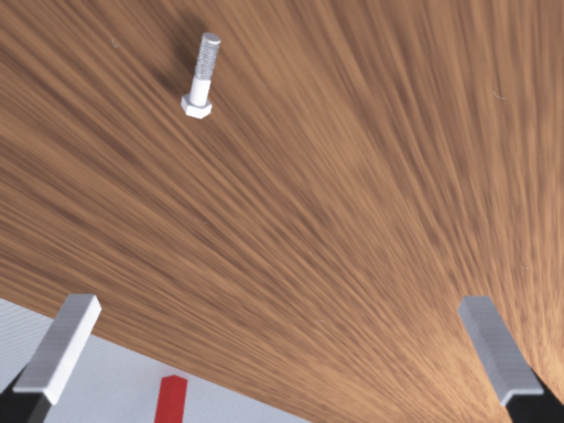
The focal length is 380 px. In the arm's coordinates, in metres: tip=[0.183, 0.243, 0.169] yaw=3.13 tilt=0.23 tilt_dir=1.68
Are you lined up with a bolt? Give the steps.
Bolt: at (202, 77)
Where the gripper would land: (274, 86)
Offset right in the picture ~ -0.034 m
Offset up in the picture ~ 0.011 m
Picture right, in the arm's axes = (cos(yaw), sin(yaw)) = (cos(3.13), sin(3.13)) = (-1.000, 0.012)
Picture up, in the arm's axes = (-sin(yaw), cos(yaw)) = (-0.012, -1.000)
Move = offset right * picture right + offset up * picture up = -0.034 * (-1.000, 0.012) + 0.011 * (-0.012, -1.000) = (0.034, -0.011) m
Target = tip + move = (0.183, 0.243) + (0.034, -0.011) = (0.217, 0.232) m
Distance to move = sqrt(0.034**2 + (-0.011)**2) = 0.036 m
Lined up (within 0.02 m)? 0.036 >= 0.02, so no
